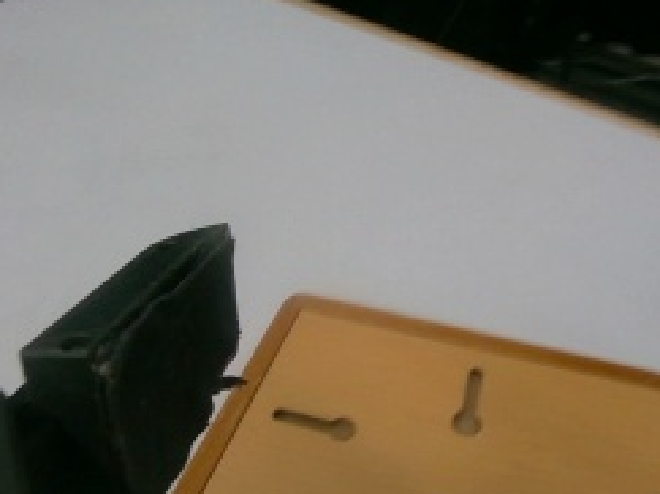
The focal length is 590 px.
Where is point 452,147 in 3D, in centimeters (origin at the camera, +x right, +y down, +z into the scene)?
(8.3, -6.7, 39.0)

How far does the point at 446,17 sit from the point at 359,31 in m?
1.16

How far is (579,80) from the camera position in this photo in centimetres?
191.1

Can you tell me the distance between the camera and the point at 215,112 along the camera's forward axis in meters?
0.43

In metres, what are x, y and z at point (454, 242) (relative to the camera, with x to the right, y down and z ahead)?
(0.068, -0.002, 0.315)

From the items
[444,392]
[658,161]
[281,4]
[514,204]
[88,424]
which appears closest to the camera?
[88,424]

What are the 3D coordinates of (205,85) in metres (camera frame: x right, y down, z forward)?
(-0.092, -0.122, 0.461)

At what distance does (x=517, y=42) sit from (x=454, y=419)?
1.95 meters

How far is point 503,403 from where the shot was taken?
0.704ft

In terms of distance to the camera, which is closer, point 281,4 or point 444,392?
point 444,392

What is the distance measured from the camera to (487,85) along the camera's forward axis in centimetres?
46.1

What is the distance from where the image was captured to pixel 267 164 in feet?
1.24

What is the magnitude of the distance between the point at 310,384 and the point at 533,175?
0.22 m

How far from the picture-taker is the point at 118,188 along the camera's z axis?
1.184 ft

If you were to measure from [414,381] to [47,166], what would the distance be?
10.62 inches

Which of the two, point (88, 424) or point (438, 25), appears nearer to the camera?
point (88, 424)

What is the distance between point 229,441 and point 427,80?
1.140ft

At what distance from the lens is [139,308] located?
0.237 ft

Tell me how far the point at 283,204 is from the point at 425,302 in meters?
0.11

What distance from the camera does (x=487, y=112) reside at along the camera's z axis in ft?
1.40

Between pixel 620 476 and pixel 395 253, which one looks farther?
pixel 395 253

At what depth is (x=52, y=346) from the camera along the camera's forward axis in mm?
66

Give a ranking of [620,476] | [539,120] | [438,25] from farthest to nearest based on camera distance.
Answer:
1. [438,25]
2. [539,120]
3. [620,476]
